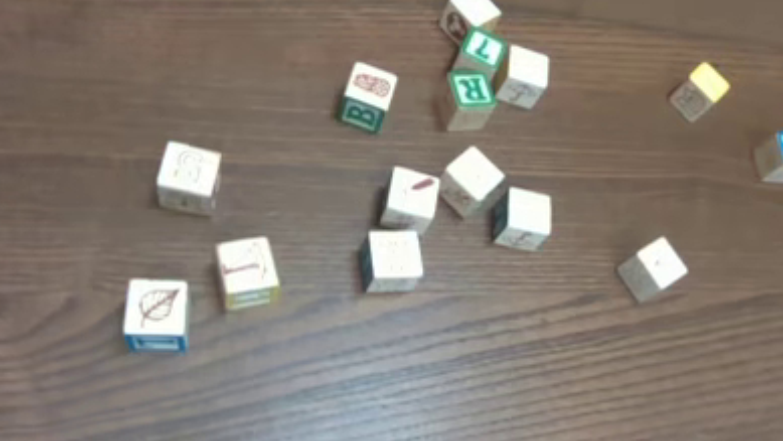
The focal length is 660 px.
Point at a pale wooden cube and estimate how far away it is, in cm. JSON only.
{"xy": [655, 266], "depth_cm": 45.2}
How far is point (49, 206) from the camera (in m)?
0.38
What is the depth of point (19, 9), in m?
0.41
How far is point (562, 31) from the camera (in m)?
0.55
